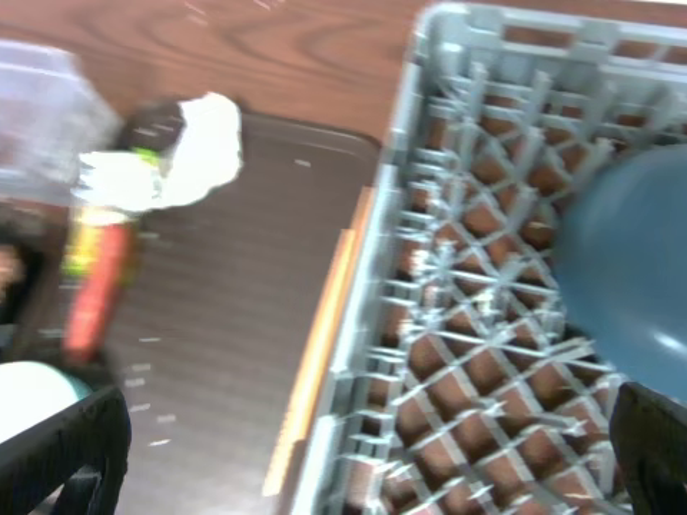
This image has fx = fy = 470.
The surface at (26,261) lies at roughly 488 mm from the camera.
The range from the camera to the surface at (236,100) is 519 mm.
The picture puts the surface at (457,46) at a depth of 426 mm.
